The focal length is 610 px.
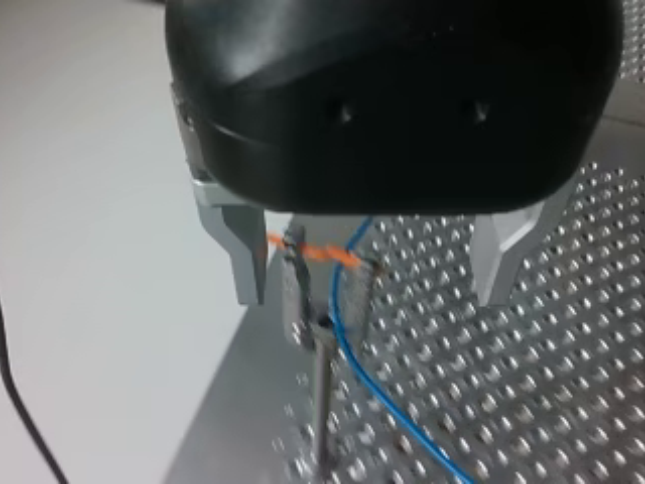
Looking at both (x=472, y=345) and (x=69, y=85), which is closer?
(x=472, y=345)

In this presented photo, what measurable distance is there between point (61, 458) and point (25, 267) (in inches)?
5.81

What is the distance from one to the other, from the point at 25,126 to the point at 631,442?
49.9 cm

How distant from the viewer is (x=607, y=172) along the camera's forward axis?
1.568 ft

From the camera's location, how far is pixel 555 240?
1.401 ft

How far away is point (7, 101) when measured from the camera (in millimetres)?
539

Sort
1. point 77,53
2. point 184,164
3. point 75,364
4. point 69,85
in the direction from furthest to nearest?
point 77,53, point 69,85, point 184,164, point 75,364

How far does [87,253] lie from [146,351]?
9.7 centimetres

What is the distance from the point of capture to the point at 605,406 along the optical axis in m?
0.344

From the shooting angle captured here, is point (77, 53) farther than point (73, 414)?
Yes

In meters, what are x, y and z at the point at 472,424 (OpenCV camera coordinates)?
(0.082, 0.100, 0.333)

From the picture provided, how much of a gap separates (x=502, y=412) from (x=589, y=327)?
8.8 cm

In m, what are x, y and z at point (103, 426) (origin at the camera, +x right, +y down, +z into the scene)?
(-0.120, 0.101, 0.335)

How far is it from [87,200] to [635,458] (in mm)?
394

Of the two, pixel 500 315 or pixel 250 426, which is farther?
pixel 500 315

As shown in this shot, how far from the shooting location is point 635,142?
503 millimetres

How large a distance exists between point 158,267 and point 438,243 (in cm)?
19.2

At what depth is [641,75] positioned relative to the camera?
568 millimetres

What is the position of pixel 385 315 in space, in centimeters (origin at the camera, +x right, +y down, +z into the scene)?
(4.0, 4.6, 38.0)

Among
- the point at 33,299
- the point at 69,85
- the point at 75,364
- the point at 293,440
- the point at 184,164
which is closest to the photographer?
the point at 293,440

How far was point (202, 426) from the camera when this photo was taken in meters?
0.329

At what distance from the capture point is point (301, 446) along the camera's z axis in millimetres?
323

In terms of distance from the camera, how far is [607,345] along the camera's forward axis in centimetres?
37.1
